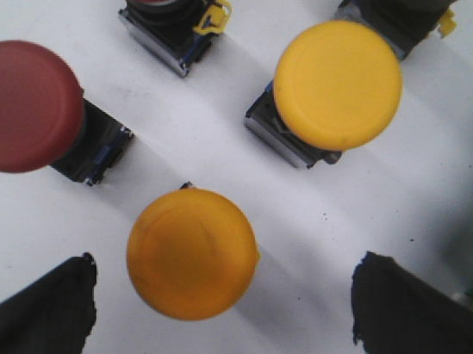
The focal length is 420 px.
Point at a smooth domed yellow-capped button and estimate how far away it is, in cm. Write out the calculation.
Pixel: (337, 81)
Edges: (292, 131), (383, 39)
Span in the image = sqrt((383 - 292)^2 + (131 - 39)^2) = 129 px
Real span ≈ 3.8 cm
Depth = focal length * real span / span in the image = 420 * 3.8 / 129 = 12.4 cm
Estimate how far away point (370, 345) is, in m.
0.106
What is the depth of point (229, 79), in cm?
19.8
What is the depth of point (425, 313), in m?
0.083
